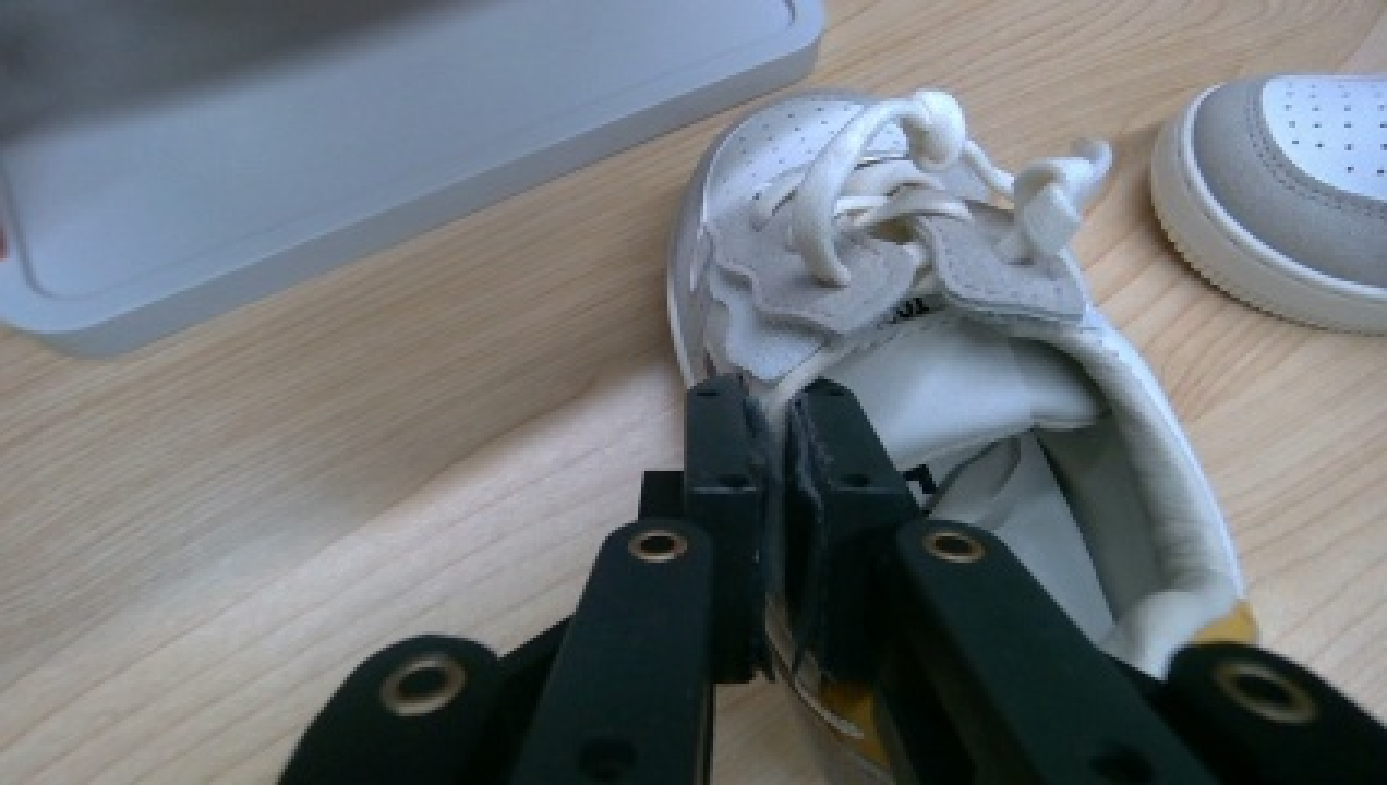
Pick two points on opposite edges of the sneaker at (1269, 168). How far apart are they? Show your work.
True size ~ 6.1 cm
Edge pixels: (1269, 80), (1269, 312)
Size in pixels = 312 - 80 = 232 px
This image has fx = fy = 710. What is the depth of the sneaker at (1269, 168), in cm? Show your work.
Distance = focal length * true size / size in pixels = 710 * 6.1 / 232 = 18.7 cm
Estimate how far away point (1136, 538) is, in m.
0.112
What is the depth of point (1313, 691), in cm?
5.5
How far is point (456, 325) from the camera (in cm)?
18.6
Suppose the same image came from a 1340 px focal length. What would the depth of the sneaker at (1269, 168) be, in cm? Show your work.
Distance = focal length * true size / size in pixels = 1340 * 6.1 / 232 = 35.2 cm
